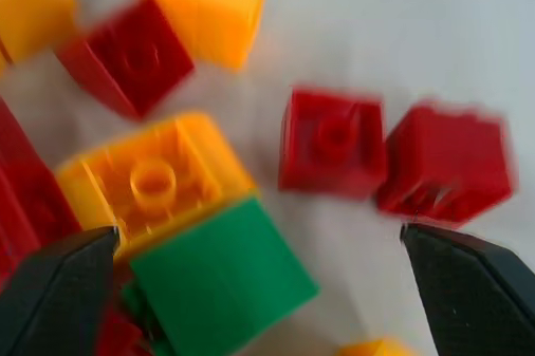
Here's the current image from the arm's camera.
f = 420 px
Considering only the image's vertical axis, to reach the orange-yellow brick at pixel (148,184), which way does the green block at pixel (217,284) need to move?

Up.

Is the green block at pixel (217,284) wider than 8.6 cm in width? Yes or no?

No.

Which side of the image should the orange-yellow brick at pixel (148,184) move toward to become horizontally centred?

Right.

